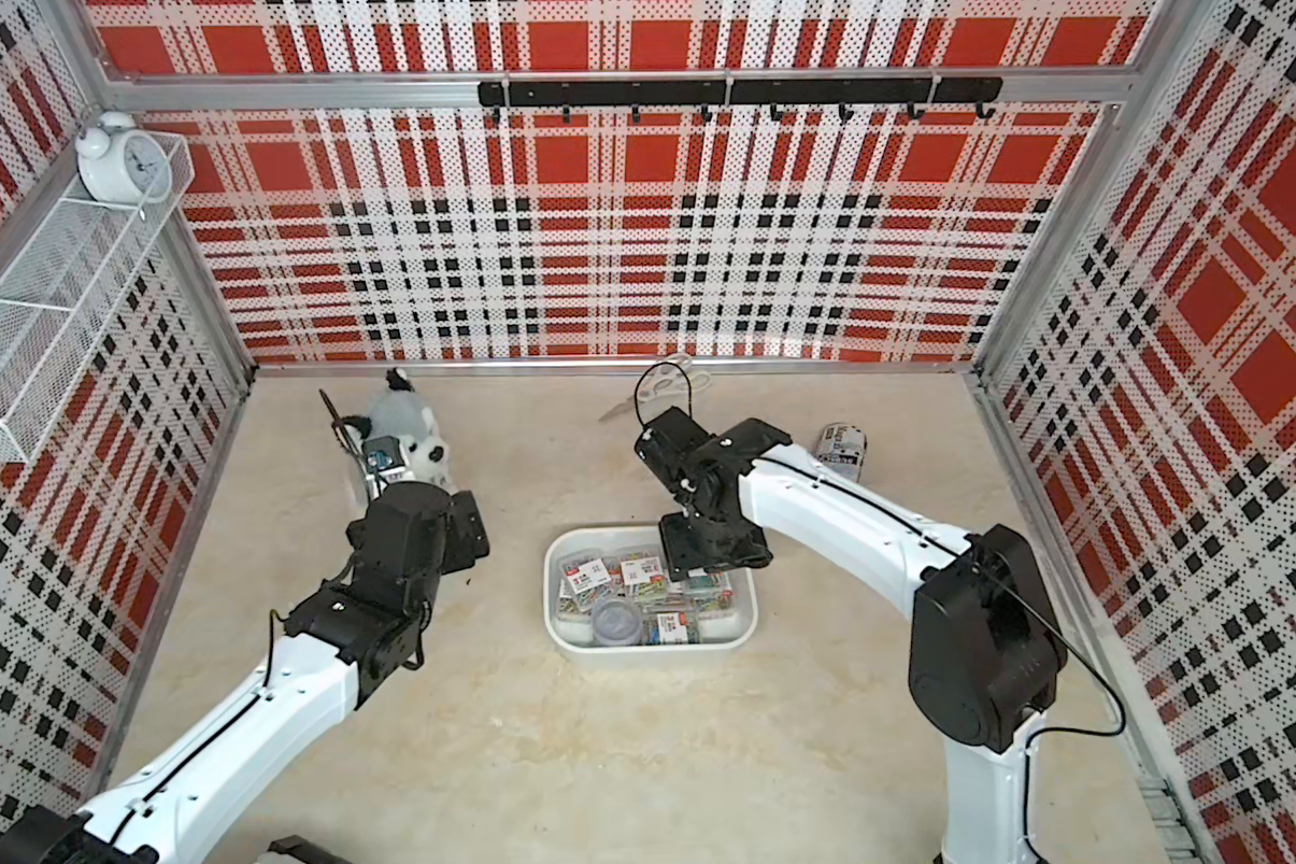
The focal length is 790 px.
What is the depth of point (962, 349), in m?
1.259
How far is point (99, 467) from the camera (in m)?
0.924
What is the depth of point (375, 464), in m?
0.703
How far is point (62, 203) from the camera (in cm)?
80.4
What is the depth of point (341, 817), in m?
0.828
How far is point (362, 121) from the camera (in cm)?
96.5
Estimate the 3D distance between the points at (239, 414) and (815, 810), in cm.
98.5
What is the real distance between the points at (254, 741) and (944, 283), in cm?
109.5
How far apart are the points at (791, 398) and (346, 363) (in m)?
0.709
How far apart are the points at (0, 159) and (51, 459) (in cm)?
30.5
